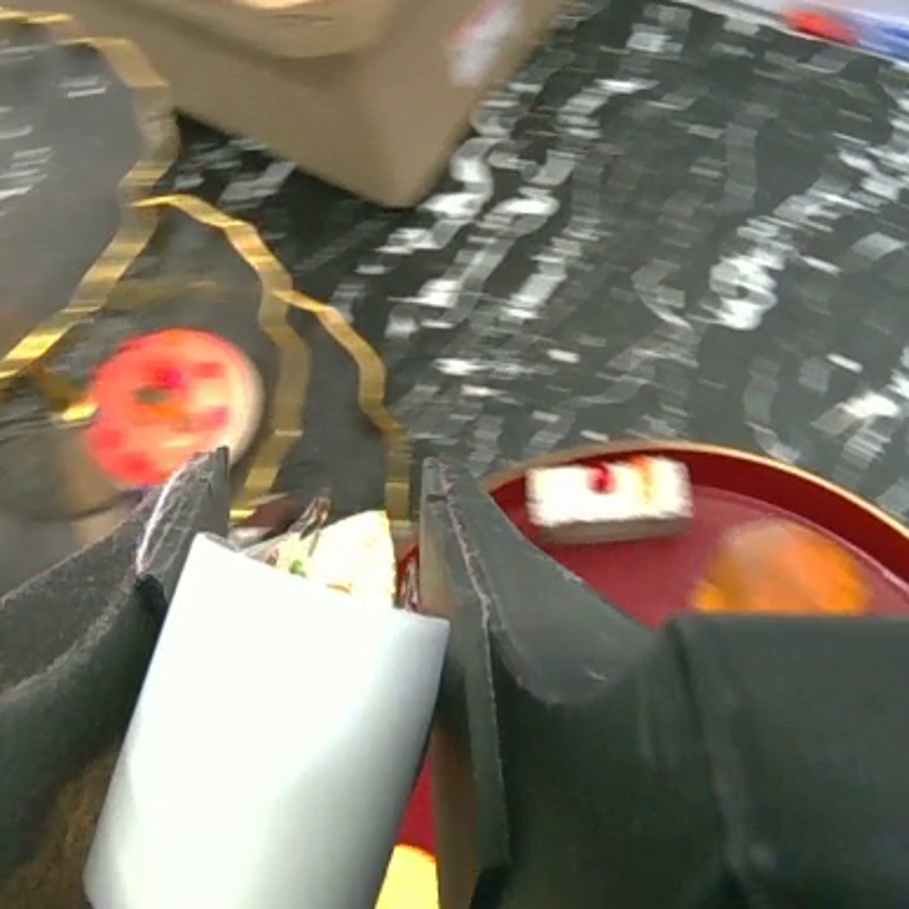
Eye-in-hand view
the small cake at (612, 500) real-world length (inches): 2.8
the small cake at (612, 500) camera range (inches): 17.5
required jaw opening for the small cake at (612, 500) (inches): 1.4
the white cylinder at (268, 767) distance to camera (inches): 3.6
dist the small cake at (612, 500) to the white cylinder at (268, 767) (inches): 14.7
